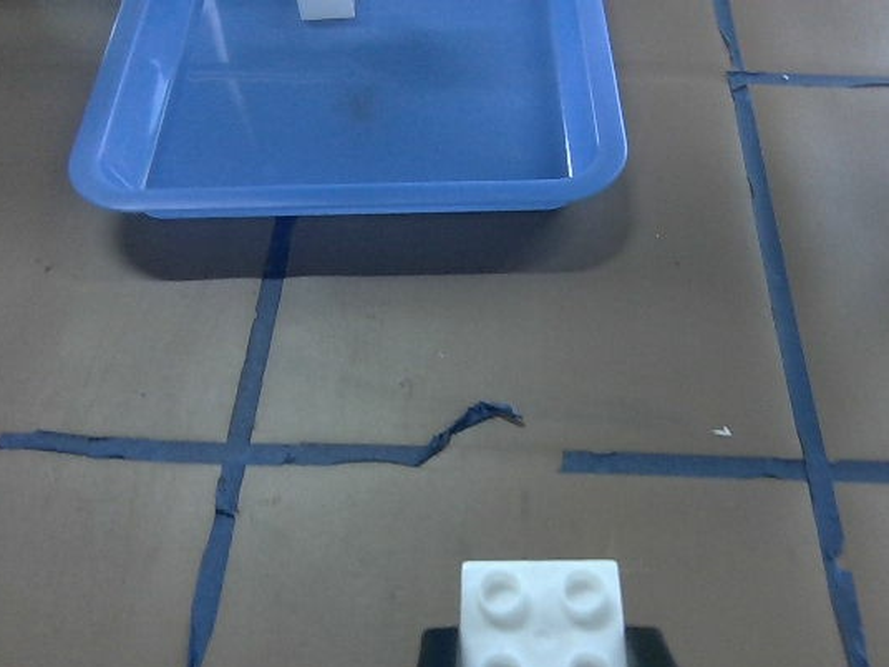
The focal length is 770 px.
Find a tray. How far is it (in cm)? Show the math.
Position in the image: (349, 196)
Edge pixels: (85, 109), (621, 109)
Apparent size = 621 − 85 = 536 px
Real size ≈ 26.7 cm
Depth = focal length × real size ÷ apparent size = 770 × 26.7 ÷ 536 = 38.4 cm
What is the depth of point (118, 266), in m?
0.37
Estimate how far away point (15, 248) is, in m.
0.38
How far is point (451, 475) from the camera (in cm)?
31.7
